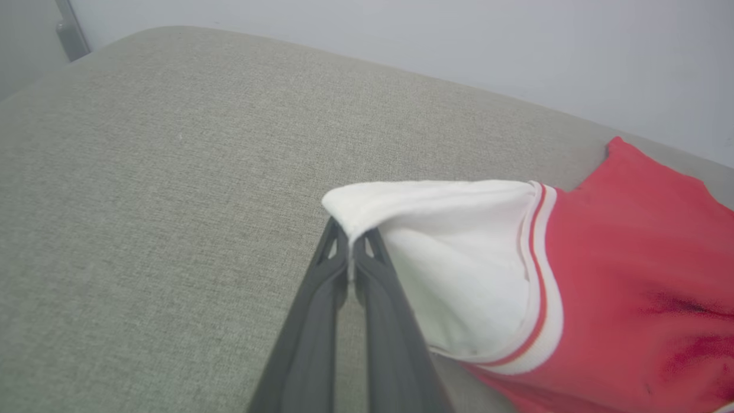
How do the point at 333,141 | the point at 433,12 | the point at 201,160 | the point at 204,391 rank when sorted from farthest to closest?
the point at 433,12
the point at 333,141
the point at 201,160
the point at 204,391

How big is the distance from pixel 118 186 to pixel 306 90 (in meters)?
0.185

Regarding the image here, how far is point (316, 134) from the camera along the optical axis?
0.248m

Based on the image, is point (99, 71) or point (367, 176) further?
point (99, 71)

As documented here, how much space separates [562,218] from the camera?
0.729 ft

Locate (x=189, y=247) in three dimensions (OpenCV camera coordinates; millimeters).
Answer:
(-105, 24, 168)

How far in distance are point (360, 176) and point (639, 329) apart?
8.35 inches

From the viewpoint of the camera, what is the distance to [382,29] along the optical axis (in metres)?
0.528

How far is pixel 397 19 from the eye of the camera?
1.682 feet

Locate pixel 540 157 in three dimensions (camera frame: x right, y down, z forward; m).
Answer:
(0.175, -0.049, 0.291)

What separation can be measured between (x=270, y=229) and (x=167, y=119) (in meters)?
0.145

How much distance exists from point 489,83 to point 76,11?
2.940ft

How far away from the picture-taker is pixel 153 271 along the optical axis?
0.516 ft

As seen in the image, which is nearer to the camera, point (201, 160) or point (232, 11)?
point (201, 160)

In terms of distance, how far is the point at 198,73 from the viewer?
0.286 metres

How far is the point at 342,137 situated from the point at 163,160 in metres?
0.138

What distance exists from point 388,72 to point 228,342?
34.6 cm

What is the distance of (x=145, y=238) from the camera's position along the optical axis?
16.7 cm

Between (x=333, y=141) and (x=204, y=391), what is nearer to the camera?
(x=204, y=391)

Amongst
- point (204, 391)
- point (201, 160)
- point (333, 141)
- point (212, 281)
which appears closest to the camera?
point (204, 391)

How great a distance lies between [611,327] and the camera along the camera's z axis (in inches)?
6.93

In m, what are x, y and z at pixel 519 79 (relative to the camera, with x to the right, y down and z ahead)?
(0.301, -0.251, 0.564)

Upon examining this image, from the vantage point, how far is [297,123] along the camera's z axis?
25.4 cm
